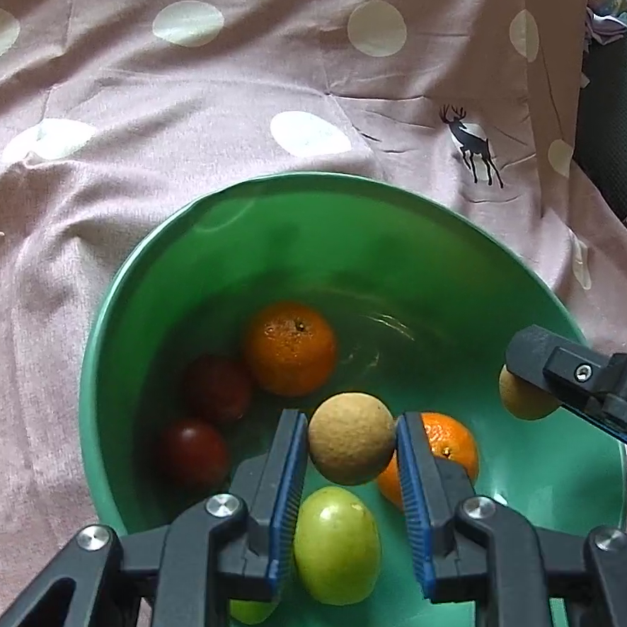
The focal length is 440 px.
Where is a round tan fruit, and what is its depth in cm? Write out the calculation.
Location: (353, 426)
Edge pixels: (351, 393), (351, 485)
Span in the image = 485 - 393 = 92 px
Actual span ≈ 2.5 cm
Distance = focal length * actual span / span in the image = 440 * 2.5 / 92 = 12.0 cm
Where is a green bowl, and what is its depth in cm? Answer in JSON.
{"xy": [424, 301], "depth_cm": 23.1}
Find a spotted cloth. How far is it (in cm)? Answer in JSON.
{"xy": [35, 65], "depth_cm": 22.3}
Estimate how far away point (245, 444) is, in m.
0.174
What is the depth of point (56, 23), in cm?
24.0
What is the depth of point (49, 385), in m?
0.131
